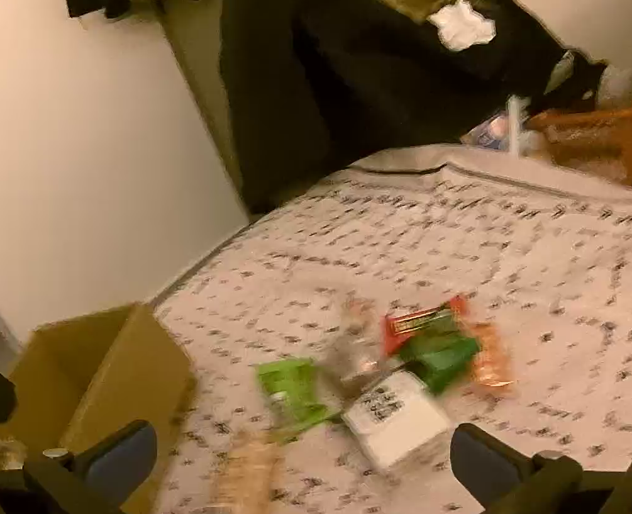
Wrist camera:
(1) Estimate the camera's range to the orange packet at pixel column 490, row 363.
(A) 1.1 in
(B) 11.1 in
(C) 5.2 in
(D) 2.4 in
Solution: B
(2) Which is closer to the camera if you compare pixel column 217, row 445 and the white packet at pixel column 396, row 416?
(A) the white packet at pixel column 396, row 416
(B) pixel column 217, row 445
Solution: A
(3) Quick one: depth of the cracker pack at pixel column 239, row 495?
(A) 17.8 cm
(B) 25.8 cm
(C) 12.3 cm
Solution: B
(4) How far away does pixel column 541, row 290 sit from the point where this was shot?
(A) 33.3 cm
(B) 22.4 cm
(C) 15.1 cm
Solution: A
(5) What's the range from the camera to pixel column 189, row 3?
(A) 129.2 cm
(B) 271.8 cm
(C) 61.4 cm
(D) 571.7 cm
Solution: A
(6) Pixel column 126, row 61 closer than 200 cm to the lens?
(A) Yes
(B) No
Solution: A
